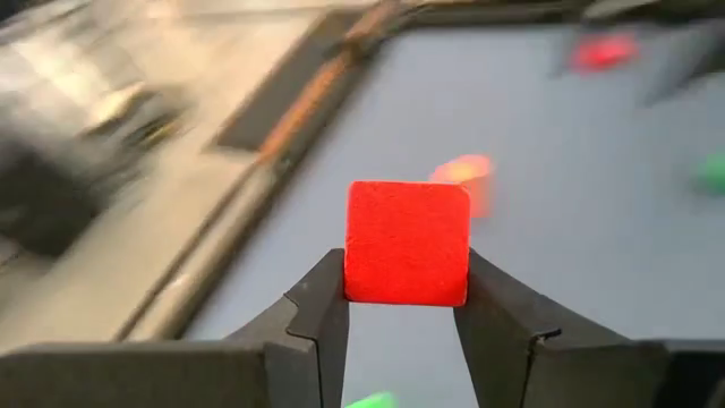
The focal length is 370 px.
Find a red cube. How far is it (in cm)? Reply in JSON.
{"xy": [407, 243], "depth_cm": 8.7}
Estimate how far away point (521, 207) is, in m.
0.359
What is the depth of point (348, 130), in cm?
51.7
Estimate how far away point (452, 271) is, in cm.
8.7
